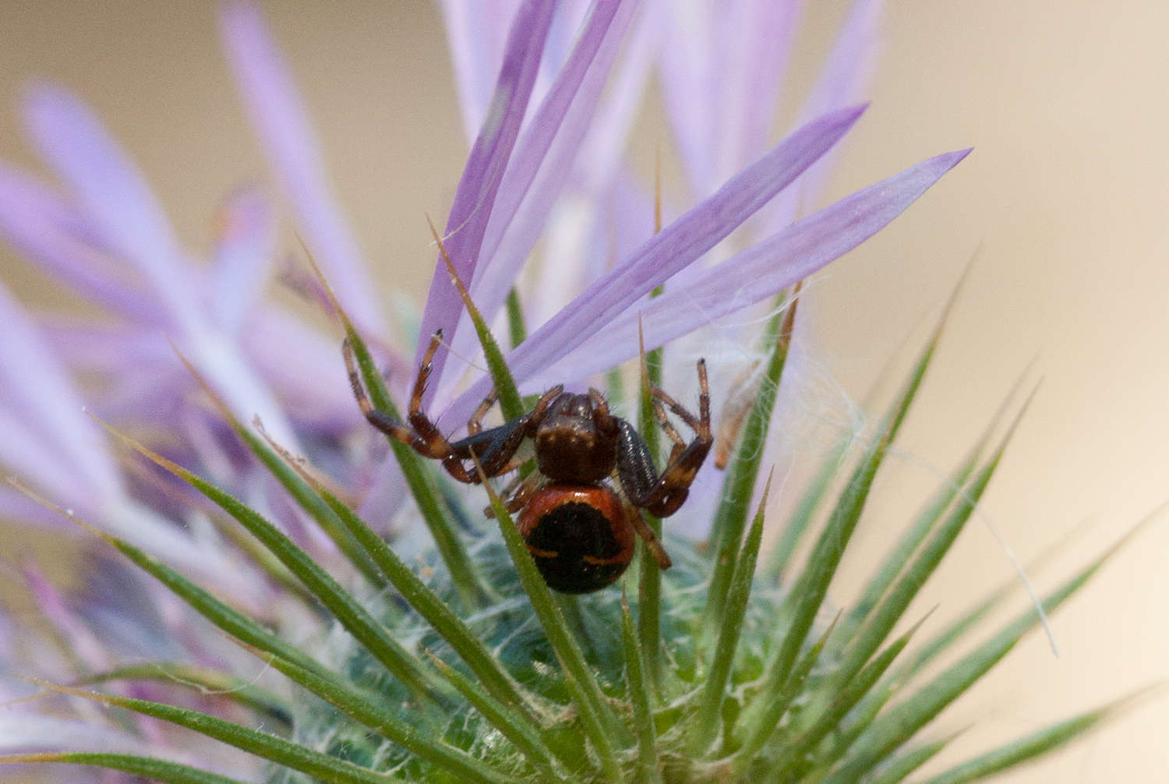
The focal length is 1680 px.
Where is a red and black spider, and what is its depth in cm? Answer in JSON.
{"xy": [565, 471], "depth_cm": 5.0}
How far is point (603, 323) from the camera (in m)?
0.047
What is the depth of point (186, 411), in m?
0.065
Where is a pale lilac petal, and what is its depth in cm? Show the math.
Pixel: (754, 273)
Opposite edges: (526, 385), (968, 150)
Apparent size = √((968 - 526)² + (385 - 150)²) = 501 px
True size ≈ 1.4 cm
Depth = focal length · true size / apparent size = 1680 · 1.4 / 501 = 4.7 cm
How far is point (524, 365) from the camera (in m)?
0.048
